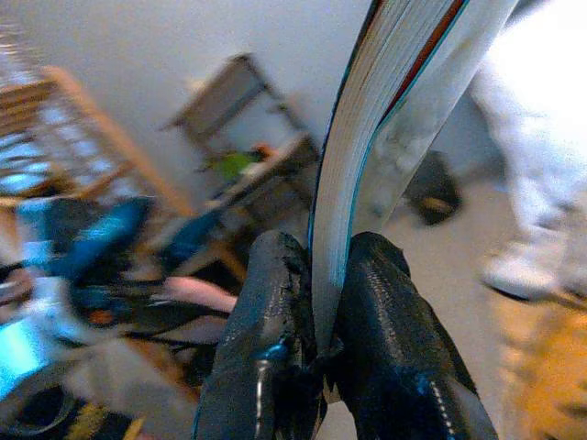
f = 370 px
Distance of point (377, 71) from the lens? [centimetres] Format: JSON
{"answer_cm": 5.9}
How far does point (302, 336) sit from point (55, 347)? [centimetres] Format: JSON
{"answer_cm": 26.5}
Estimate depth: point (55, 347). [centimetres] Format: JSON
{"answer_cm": 25.7}
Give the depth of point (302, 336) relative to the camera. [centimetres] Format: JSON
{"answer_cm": 6.0}
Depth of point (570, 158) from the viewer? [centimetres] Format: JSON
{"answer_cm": 47.8}
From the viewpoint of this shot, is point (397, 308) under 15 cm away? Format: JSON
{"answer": true}
